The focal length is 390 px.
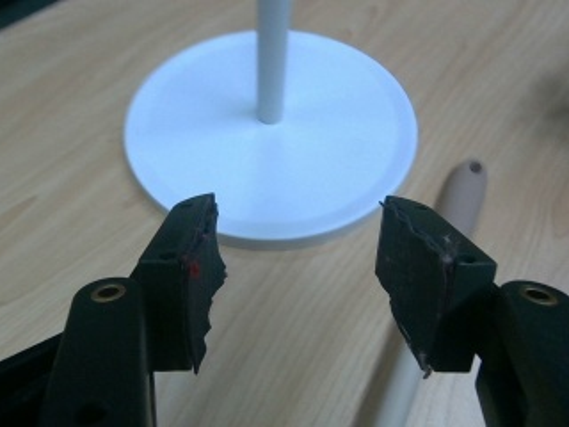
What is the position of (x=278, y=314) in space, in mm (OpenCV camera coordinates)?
(-4, 56, 215)

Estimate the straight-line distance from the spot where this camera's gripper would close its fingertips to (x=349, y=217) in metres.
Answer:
0.129

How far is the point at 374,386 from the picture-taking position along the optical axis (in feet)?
0.646

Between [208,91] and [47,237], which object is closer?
[47,237]

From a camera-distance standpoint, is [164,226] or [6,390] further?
[164,226]

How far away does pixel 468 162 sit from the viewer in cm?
26.3

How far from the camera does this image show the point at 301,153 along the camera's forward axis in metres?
0.266

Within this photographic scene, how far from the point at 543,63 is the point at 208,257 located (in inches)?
14.82

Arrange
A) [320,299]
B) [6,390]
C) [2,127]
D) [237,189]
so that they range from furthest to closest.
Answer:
1. [2,127]
2. [237,189]
3. [320,299]
4. [6,390]

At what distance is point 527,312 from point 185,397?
6.74 inches

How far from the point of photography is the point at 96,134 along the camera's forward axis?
0.285 metres

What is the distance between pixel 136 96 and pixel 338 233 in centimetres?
18.6

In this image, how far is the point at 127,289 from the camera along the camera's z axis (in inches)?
2.72

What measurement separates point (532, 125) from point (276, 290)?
0.235m

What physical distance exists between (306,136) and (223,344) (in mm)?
151

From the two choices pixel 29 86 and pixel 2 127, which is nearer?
pixel 2 127

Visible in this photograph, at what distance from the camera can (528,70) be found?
33.7 centimetres

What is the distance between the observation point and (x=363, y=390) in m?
0.196

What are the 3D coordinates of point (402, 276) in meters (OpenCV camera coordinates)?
(0.027, 0.015, 0.090)

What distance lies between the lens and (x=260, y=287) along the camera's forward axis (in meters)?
0.223

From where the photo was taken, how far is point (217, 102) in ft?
0.954

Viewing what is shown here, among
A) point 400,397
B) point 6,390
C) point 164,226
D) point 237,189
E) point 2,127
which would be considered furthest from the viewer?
point 2,127

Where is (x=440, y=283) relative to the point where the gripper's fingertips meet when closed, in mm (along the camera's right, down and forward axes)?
(27, 6, -37)

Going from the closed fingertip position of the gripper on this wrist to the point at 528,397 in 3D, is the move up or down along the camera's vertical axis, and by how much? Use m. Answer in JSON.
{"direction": "down", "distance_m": 0.019}

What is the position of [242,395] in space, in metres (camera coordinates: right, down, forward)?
(-0.021, 0.092, 0.192)

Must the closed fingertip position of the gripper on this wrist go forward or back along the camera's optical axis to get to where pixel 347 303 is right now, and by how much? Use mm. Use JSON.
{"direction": "forward", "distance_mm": 106}

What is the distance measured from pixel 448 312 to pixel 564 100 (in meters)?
0.326
